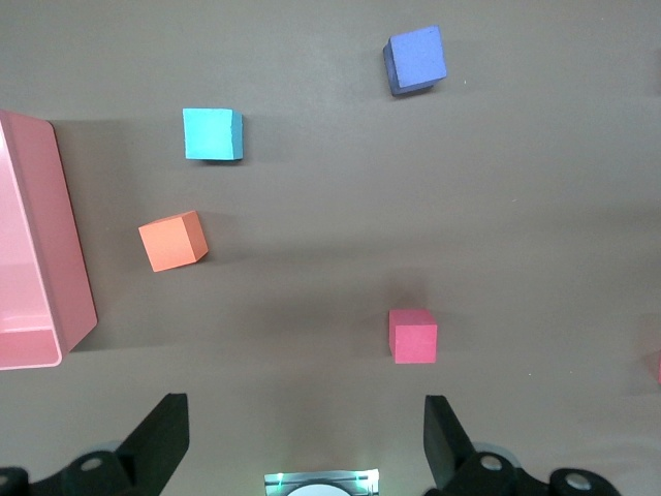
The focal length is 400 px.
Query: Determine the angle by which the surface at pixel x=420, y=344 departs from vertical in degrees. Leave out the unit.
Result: 89
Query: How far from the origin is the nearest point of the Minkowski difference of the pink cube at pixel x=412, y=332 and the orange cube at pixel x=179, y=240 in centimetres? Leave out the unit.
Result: 27
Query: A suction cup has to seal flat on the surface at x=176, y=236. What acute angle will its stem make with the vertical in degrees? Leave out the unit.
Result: 3
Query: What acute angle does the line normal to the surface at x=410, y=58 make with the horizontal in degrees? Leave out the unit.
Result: 88
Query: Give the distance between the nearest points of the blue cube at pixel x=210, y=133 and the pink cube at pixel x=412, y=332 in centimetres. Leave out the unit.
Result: 30
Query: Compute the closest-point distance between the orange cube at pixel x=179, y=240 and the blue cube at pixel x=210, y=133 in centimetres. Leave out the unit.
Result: 7
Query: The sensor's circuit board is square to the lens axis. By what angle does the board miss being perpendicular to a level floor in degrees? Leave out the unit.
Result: 76
